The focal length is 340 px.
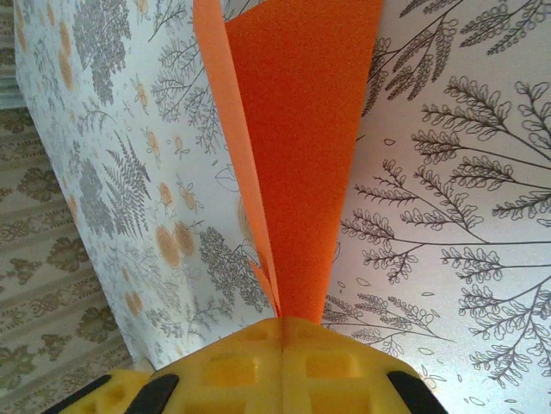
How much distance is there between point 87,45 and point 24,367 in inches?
21.11

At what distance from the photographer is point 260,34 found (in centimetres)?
13.1

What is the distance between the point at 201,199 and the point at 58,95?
32.1 centimetres

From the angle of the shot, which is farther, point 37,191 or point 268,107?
point 37,191

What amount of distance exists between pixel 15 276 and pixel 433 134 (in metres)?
0.69

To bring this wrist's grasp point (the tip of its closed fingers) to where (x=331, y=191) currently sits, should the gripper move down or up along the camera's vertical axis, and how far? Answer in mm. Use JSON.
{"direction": "up", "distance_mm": 42}

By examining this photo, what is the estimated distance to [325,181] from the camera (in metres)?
0.13

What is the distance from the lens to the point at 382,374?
0.06m

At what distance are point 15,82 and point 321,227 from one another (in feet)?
2.37

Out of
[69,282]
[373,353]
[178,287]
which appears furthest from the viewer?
[69,282]

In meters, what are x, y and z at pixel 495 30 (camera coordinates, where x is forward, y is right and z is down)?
(0.091, 0.059, -0.048)

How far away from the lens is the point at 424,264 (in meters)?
0.13

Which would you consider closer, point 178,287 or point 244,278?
point 244,278

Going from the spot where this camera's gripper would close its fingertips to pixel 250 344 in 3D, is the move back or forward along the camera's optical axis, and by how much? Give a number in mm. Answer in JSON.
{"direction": "back", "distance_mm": 19}

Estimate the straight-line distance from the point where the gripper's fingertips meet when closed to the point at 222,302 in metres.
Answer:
0.18

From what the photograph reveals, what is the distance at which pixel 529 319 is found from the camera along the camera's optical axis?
0.11 meters

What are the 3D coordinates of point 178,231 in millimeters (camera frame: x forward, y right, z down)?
(278, -82, 20)

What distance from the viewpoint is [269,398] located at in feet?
0.18

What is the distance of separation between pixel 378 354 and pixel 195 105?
0.18 metres

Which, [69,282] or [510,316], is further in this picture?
[69,282]

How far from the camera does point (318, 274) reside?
0.417ft

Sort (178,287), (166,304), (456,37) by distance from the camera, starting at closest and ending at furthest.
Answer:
(456,37) → (178,287) → (166,304)

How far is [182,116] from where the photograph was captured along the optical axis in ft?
0.72

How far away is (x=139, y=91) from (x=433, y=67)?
0.22 m

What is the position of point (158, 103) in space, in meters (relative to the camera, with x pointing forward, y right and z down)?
(0.239, -0.085, -0.073)

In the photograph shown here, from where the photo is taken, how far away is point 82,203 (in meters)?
0.50

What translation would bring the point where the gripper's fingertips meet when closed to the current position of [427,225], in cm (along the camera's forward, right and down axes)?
(2.8, 5.3, -2.9)
